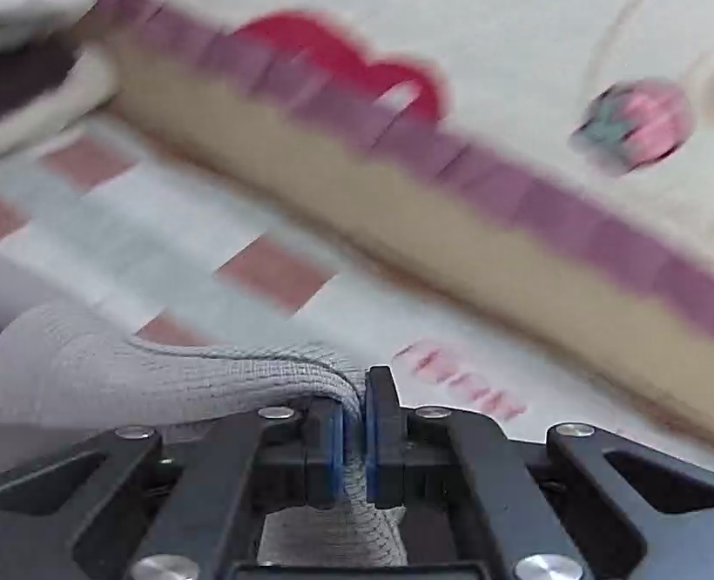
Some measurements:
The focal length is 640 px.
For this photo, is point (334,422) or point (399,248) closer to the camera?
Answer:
point (334,422)
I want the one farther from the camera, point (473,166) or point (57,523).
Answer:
point (473,166)
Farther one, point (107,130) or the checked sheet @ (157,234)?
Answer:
point (107,130)
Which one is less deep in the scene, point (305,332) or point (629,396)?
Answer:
point (305,332)
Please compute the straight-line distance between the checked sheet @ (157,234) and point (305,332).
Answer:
0.142 m
